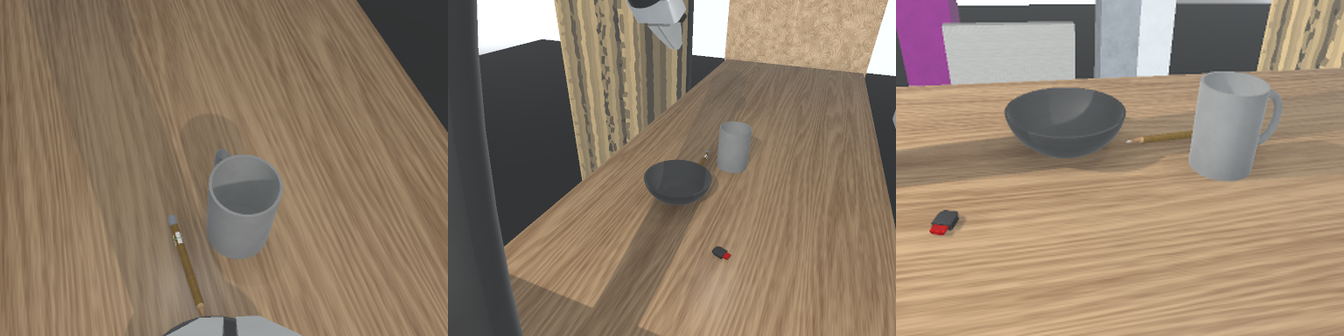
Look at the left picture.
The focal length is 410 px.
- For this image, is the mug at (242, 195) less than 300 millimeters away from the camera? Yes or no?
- No.
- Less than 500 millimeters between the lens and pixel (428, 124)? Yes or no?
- No.
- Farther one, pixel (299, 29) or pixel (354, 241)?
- Pixel (299, 29) is more distant.
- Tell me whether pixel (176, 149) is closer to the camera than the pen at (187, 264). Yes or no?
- No.
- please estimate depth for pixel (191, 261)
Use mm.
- 478 millimeters or so.
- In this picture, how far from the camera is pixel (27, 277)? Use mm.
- It's roughly 458 millimeters from the lens.
